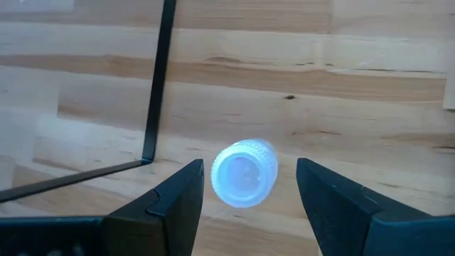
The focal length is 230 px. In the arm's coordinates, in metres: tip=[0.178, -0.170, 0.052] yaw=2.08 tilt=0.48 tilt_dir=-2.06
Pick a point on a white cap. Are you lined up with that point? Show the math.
White cap: at (245, 163)
Going straight down, the gripper lands at: (255, 167)
Error right in the picture ≈ -0.005 m
Error up in the picture ≈ 0.001 m
Picture right, in the arm's axes = (cos(yaw), sin(yaw)) = (cos(2.08), sin(2.08)) = (-0.487, 0.873)
Picture up, in the arm's axes = (-sin(yaw), cos(yaw)) = (-0.873, -0.487)
Move = error right * picture right + error up * picture up = -0.005 * (-0.487, 0.873) + 0.001 * (-0.873, -0.487) = (0.002, -0.005) m
Goal = tip + move = (0.178, -0.170) + (0.002, -0.005) = (0.180, -0.175) m
Length of the move = sqrt(0.002^2 + (-0.005)^2) = 0.005 m
Lined up (within 0.02 m)? 0.005 < 0.02, so yes
